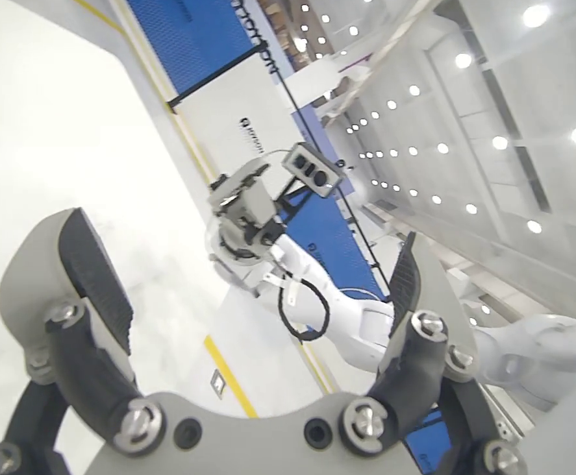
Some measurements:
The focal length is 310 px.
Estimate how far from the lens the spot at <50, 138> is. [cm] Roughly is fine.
34 cm.
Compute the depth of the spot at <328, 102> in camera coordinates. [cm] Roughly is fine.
640 cm.
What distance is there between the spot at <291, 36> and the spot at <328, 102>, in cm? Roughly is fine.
155 cm.
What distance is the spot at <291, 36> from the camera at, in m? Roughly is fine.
6.10 m.
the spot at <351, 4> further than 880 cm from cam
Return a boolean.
False
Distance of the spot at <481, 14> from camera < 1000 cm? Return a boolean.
True
